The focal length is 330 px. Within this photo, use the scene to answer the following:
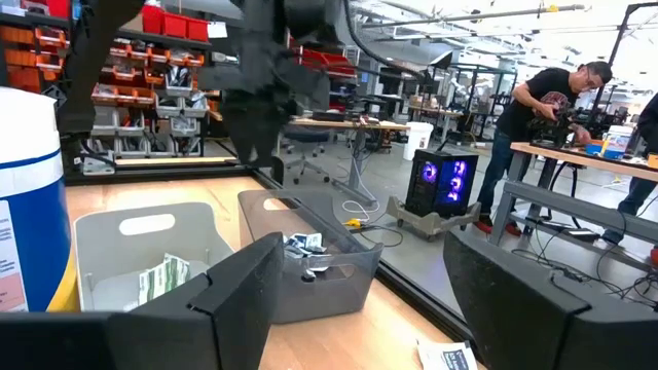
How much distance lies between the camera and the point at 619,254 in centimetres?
197.6

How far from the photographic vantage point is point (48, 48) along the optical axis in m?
2.10

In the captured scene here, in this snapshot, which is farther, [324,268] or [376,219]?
[376,219]

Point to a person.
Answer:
(544, 103)

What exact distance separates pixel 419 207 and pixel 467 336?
81.98 inches

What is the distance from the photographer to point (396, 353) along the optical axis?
12.96 inches

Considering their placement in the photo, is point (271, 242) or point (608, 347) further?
point (271, 242)

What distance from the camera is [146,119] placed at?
2.27 m

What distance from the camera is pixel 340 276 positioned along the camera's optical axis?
35.7cm

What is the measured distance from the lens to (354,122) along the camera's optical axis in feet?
9.17

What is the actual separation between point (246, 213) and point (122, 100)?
217.4 centimetres

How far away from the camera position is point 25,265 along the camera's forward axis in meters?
0.20

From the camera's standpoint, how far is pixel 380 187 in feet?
11.01

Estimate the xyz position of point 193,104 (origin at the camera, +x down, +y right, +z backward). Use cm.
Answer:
(-56.2, -92.8, -224.2)

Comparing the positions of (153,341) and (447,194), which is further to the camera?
(447,194)

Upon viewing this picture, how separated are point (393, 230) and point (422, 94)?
2.37m

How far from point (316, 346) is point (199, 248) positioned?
0.685ft

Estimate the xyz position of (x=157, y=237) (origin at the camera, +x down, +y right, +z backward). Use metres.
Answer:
(0.063, -0.213, -0.407)
